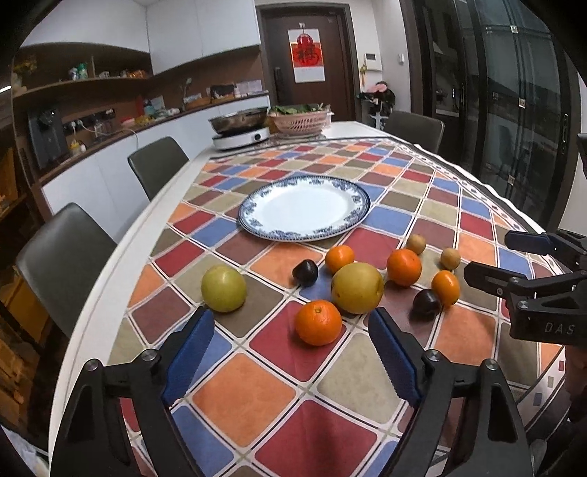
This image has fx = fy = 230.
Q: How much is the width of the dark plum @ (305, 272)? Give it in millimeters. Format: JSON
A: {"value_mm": 28}
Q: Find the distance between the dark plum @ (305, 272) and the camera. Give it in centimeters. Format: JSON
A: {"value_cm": 23.4}
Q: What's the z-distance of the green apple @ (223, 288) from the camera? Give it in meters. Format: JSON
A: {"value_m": 0.211}
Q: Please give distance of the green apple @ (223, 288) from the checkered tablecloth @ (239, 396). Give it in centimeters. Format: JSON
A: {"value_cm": 10.4}
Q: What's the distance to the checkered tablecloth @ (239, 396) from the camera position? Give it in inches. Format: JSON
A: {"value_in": 6.1}
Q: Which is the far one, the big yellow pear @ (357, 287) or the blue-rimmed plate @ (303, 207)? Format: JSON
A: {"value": "blue-rimmed plate"}
